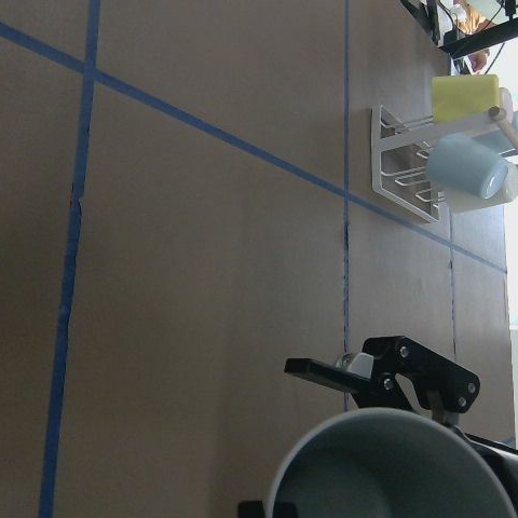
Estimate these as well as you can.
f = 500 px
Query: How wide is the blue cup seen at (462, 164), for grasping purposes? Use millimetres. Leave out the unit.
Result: 66
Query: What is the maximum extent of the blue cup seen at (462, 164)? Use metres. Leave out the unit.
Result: 0.105
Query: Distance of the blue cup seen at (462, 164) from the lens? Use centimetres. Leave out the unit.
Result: 67.8
